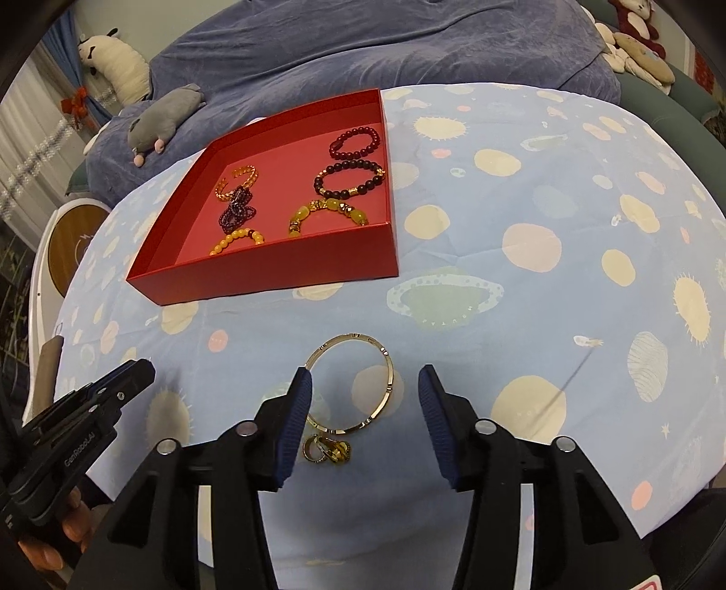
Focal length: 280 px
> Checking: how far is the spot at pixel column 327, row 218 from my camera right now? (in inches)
8.9 in.
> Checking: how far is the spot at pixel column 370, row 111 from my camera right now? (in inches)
11.1 in.
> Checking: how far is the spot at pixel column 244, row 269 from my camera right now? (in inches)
7.0 in.
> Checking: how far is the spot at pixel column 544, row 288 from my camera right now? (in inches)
6.1 in.
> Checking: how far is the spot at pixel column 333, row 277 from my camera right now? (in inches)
7.3 in.
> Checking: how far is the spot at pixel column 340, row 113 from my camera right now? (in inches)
11.2 in.
